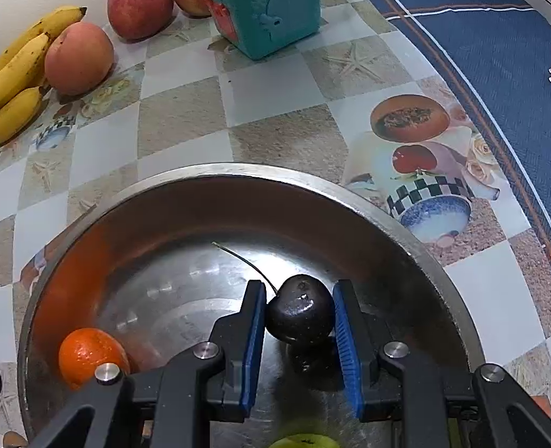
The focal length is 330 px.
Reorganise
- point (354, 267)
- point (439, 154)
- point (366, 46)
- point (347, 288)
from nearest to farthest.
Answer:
point (347, 288), point (354, 267), point (439, 154), point (366, 46)

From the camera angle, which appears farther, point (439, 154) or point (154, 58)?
point (154, 58)

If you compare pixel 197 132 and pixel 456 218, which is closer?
pixel 456 218

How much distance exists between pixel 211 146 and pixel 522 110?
0.731 ft

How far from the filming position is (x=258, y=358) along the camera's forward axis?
0.092 meters

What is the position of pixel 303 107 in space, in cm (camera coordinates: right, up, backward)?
(1.8, 7.6, -20.0)

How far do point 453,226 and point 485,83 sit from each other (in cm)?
12.6

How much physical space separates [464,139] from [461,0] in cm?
20.4

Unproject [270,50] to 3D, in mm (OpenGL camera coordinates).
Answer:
(-5, 132, -222)

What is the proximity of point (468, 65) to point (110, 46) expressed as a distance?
314mm

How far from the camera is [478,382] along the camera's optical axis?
64 millimetres

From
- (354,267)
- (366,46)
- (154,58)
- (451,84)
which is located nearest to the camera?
(354,267)

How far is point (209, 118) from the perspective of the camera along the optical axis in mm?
209

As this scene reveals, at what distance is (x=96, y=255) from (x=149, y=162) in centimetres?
7.4

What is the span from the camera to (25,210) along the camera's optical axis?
0.213m

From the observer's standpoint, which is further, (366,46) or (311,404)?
(366,46)

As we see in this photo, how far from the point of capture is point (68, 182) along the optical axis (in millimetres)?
213

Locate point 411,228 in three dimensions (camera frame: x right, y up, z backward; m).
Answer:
(0.070, -0.003, -0.157)

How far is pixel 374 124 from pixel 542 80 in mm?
170

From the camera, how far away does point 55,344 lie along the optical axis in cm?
14.9

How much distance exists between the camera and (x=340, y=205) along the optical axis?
135 millimetres

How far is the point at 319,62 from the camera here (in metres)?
0.216

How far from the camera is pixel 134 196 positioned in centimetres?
15.6
